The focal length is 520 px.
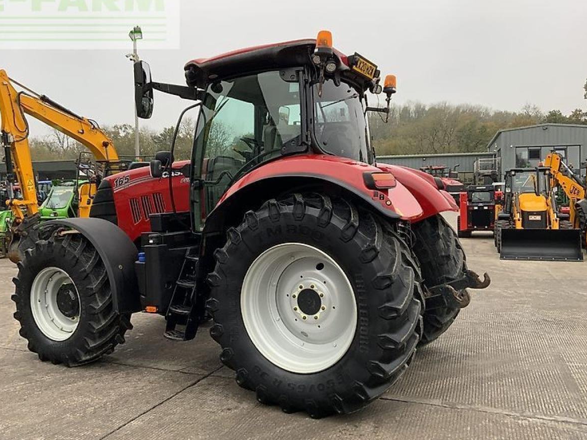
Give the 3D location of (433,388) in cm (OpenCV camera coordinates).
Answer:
(100, 120, 374)

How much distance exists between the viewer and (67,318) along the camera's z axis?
4.49m

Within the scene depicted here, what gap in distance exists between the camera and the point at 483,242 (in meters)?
15.4

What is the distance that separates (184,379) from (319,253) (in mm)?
1543

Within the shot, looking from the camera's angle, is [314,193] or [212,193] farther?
[212,193]

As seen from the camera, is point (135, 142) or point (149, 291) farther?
point (135, 142)

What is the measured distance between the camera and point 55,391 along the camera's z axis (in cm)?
375

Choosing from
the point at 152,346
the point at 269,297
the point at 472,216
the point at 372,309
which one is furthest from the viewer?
the point at 472,216

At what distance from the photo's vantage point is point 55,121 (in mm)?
12020

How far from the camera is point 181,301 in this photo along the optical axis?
406cm

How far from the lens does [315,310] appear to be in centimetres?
346

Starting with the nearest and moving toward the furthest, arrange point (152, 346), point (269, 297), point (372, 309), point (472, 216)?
point (372, 309) < point (269, 297) < point (152, 346) < point (472, 216)

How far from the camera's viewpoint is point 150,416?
330 cm

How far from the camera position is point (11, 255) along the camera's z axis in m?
11.5

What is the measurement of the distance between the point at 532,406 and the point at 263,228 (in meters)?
2.09

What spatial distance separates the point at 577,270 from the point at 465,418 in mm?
7665

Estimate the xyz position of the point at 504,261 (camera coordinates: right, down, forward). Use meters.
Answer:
(4.37, 0.87, 10.85)

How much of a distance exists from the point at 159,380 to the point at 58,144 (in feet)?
171

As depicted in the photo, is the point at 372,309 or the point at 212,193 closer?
the point at 372,309

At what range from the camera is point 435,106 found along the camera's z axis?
177 ft

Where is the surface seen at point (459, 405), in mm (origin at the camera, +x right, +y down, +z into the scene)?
(1084, 1212, 3435)

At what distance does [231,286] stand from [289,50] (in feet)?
5.42

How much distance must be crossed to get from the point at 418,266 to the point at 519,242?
879cm
